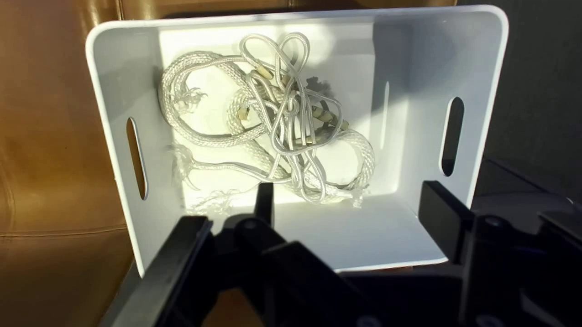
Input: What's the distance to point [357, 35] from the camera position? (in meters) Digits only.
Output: 0.459
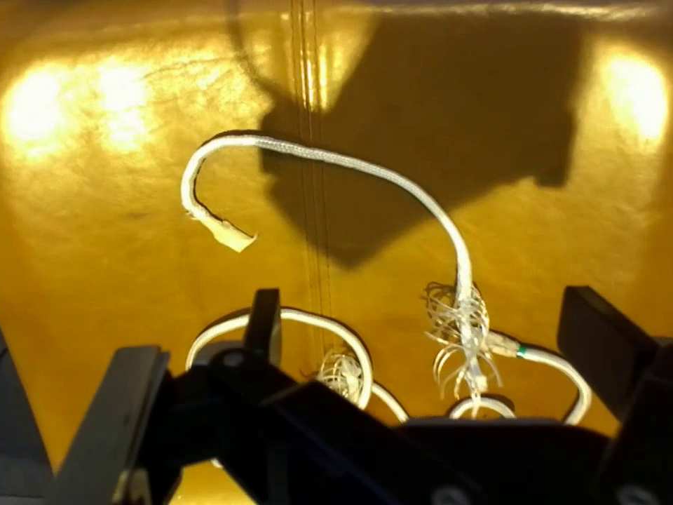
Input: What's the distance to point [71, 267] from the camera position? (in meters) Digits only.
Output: 0.328
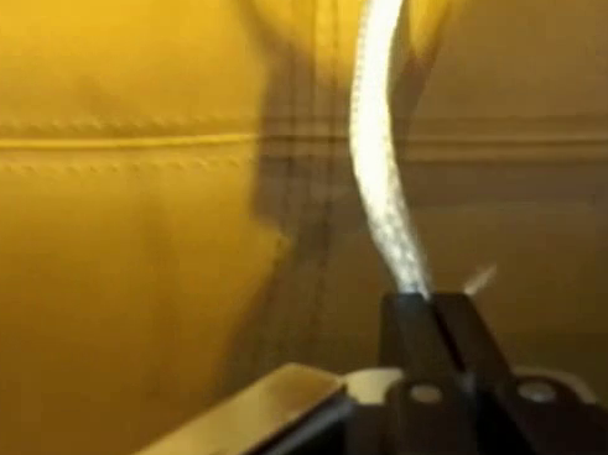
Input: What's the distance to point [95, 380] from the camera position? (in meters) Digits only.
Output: 0.208
